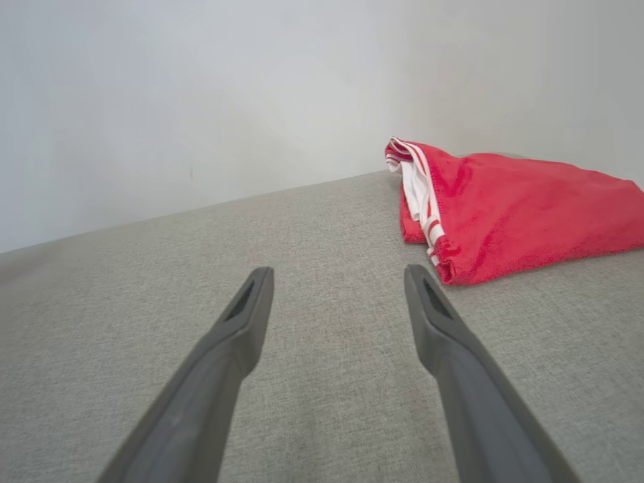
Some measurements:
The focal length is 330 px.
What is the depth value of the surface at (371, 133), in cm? 54.9 centimetres or so.
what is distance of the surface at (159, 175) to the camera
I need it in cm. About 55.6 centimetres.
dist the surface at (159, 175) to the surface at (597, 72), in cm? ~74.5 centimetres
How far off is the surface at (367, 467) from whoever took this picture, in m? The surface at (367, 467) sits about 0.133 metres away.
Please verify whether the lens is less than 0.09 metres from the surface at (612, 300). No.
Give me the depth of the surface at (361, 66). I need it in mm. I'd estimate 503 millimetres.
